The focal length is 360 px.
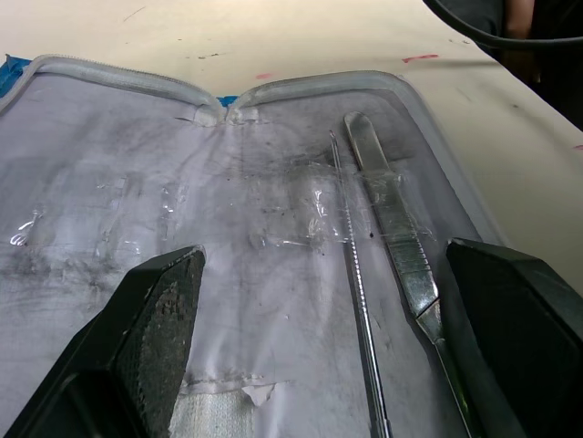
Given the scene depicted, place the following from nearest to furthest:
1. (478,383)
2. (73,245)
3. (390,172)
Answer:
(478,383)
(73,245)
(390,172)

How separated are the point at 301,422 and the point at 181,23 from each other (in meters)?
0.260

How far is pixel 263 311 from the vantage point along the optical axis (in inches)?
3.56

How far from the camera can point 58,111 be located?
137mm

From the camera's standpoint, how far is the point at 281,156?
13.0 cm

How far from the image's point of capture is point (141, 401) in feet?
0.199

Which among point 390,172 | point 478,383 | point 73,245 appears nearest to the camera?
point 478,383

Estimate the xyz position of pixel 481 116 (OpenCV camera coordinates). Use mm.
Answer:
(82, -44, 155)

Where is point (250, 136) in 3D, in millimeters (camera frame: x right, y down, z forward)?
(-16, -32, 139)

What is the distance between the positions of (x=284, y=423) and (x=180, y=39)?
230 mm

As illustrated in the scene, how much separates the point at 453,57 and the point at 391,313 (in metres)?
0.167

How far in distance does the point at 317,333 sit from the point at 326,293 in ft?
0.036

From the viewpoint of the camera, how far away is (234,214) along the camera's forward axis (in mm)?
111

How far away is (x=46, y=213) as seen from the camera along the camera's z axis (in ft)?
0.350

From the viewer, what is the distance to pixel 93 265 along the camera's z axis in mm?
98

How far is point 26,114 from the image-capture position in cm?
13.2

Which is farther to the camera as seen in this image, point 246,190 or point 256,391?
point 246,190

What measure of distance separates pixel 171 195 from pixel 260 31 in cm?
16.2

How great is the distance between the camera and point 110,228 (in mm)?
106

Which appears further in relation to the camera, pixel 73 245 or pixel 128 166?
pixel 128 166

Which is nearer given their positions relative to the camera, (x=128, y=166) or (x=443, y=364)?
(x=443, y=364)

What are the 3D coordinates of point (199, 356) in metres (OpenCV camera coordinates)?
(-0.022, 0.032, 0.084)

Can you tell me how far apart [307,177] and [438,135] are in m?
0.056
